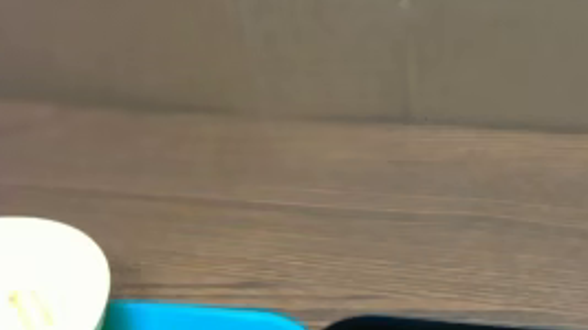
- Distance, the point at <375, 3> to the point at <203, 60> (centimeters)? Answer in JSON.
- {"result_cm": 18.2}
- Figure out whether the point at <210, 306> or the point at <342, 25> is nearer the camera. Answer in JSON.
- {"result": "point at <210, 306>"}
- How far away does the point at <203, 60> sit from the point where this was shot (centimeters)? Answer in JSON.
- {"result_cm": 69.6}
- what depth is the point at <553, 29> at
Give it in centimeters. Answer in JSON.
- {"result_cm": 54.6}
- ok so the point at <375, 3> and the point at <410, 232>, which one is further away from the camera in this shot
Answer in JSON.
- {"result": "point at <375, 3>"}
